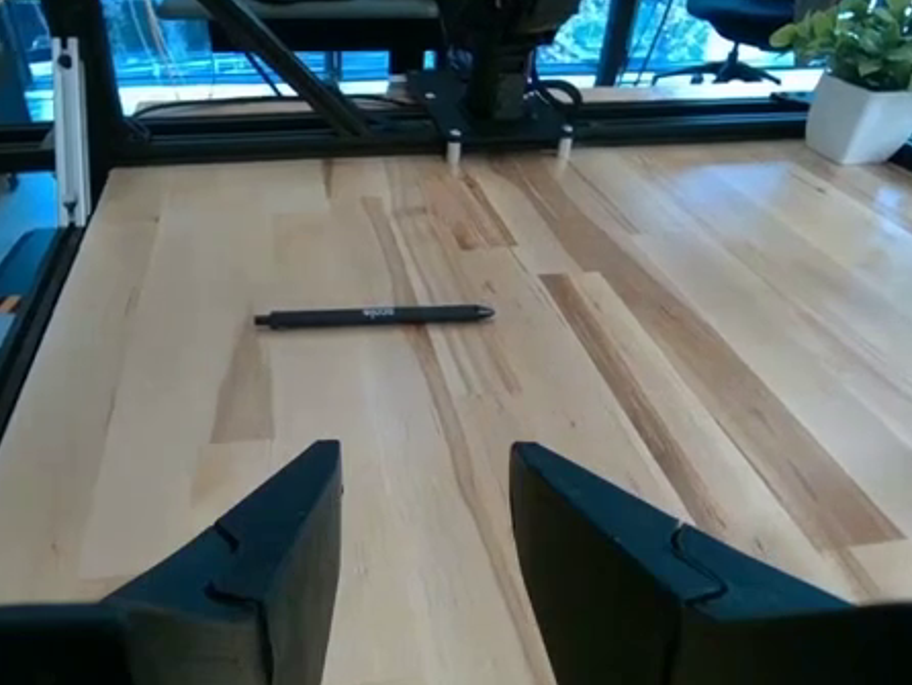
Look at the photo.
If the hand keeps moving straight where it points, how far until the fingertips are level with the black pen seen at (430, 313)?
12in.
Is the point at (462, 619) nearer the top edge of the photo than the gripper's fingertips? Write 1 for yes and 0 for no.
0.
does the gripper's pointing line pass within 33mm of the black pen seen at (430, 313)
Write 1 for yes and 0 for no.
0
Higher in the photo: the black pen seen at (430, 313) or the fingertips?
The black pen seen at (430, 313).
